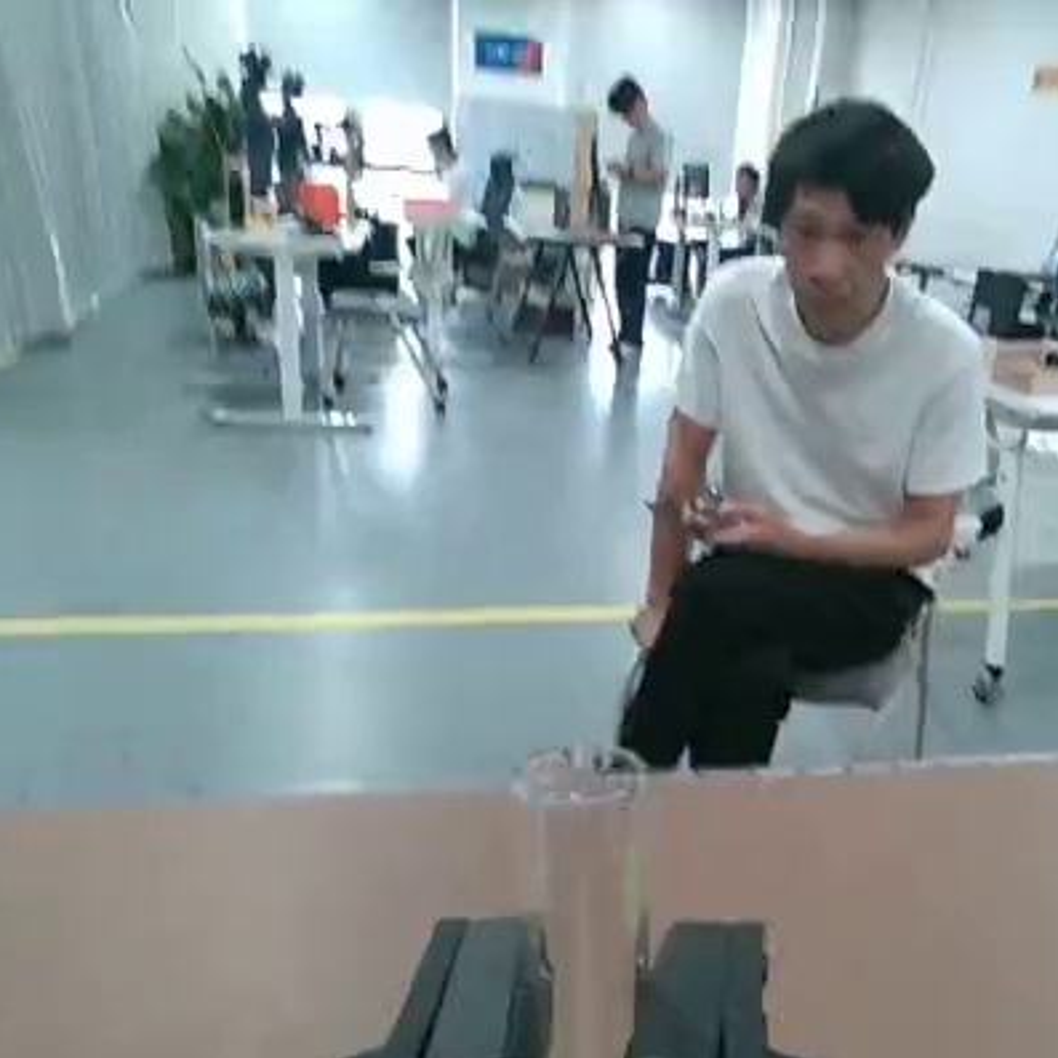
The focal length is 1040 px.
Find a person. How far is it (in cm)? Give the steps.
Location: (816, 481)
Opposite edges: (673, 418), (982, 475)
Size in pixels = sqrt((982 - 673)^2 + (475 - 418)^2) = 314 px
Physical size: about 46.2 cm
Distance from the camera = focal length * physical size / size in pixels = 1040 * 46.2 / 314 = 153.0 cm
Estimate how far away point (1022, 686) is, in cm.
266.5
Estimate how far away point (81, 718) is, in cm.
217.3
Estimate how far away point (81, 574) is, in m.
2.791
